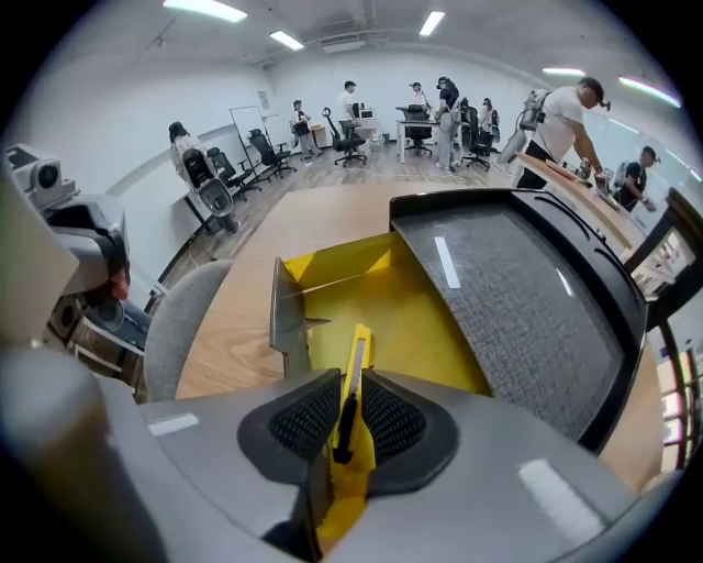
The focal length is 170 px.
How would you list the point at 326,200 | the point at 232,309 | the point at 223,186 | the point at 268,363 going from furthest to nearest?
the point at 223,186 → the point at 326,200 → the point at 232,309 → the point at 268,363

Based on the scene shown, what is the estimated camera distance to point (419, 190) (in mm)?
289

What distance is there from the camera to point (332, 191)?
0.33 meters

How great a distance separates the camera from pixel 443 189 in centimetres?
28.5

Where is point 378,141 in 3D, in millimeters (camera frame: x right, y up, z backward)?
(647, 3337, -3072)

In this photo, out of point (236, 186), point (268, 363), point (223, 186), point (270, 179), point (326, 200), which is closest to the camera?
point (268, 363)

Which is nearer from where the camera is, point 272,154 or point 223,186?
point 223,186

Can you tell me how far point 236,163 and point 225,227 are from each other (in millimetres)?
2263

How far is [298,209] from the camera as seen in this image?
303 millimetres

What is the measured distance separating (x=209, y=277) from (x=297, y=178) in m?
3.47

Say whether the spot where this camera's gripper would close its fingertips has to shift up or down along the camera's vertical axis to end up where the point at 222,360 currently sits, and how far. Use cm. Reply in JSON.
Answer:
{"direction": "down", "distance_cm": 2.8}

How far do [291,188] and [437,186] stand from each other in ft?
9.69

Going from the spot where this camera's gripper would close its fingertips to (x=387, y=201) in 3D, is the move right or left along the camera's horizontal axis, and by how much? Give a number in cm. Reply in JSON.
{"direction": "right", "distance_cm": 7.3}

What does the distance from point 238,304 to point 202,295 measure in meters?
0.08

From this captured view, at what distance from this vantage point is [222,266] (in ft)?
0.78

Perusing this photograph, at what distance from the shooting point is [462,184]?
1.93 meters

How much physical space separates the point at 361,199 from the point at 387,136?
5516 mm

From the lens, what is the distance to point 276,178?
314.8 cm

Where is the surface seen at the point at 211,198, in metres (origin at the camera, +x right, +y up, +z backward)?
(-1.663, 1.060, -1.511)

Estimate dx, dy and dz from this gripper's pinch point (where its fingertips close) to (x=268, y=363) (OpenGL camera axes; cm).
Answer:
(-7.2, -2.1, -3.6)

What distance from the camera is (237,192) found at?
286.3cm

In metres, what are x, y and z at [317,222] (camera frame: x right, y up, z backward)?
(-0.053, 0.106, -0.262)

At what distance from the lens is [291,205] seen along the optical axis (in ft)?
1.05

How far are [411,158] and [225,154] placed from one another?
3880mm

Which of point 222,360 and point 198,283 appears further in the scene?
point 198,283

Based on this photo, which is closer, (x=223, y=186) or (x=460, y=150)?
(x=223, y=186)

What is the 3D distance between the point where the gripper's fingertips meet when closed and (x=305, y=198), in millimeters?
340
